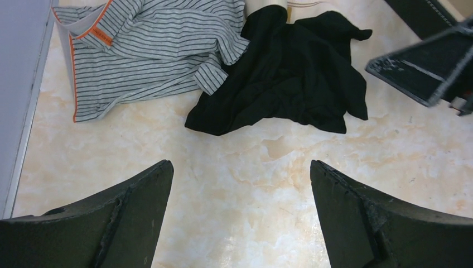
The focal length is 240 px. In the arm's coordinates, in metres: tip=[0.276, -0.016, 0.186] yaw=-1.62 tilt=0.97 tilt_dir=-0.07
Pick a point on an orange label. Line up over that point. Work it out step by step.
Orange label: at (97, 32)
Spot straight below the gripper: (236, 161)
Error right in the picture ≈ -0.170 m
Error up in the picture ≈ 0.157 m
Picture right, in the arm's axes = (cos(yaw), sin(yaw)) = (cos(-1.62), sin(-1.62)) = (-0.049, -0.999)
Picture up, in the arm's axes = (-sin(yaw), cos(yaw)) = (0.999, -0.049)
Move = error right · picture right + error up · picture up = -0.170 · (-0.049, -0.999) + 0.157 · (0.999, -0.049) = (0.165, 0.162) m
New position = tip + move = (0.276, -0.016) + (0.165, 0.162) = (0.441, 0.146) m
Length of the move = √(0.165² + 0.162²) = 0.231 m
Lined up already (within 0.02 m)? 0.231 ≥ 0.02, so no
